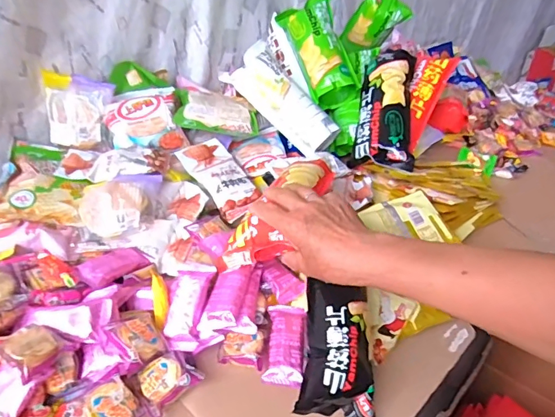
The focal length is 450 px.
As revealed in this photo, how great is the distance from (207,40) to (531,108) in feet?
2.63

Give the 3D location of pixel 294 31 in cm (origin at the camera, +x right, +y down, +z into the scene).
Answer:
(3.0, -31.5, 80.7)

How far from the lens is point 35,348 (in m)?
0.40

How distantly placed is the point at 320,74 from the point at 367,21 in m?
0.22

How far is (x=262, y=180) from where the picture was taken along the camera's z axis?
697 mm

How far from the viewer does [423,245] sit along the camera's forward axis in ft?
1.21

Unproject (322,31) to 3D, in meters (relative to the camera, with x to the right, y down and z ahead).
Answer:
(0.078, -0.307, 0.782)

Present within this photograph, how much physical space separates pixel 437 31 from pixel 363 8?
1.861 feet

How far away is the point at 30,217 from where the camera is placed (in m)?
0.56

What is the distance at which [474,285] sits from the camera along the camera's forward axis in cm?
32.1

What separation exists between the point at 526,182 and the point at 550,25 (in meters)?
1.57

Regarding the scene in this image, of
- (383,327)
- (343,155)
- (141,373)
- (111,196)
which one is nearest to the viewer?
(141,373)

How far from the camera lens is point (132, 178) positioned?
603 millimetres

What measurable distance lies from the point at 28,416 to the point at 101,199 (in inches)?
10.02

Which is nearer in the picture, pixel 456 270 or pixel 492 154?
pixel 456 270

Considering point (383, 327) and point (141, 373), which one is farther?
point (383, 327)

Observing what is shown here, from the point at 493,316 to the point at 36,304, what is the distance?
1.382 ft

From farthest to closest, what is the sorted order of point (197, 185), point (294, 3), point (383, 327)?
1. point (294, 3)
2. point (197, 185)
3. point (383, 327)

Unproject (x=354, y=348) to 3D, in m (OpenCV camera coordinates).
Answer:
(0.074, 0.133, 0.418)

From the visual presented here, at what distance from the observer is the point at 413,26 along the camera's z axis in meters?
1.26

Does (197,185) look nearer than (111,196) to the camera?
No

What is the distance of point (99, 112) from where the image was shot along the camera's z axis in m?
0.67

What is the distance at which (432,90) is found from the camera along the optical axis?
77.9cm
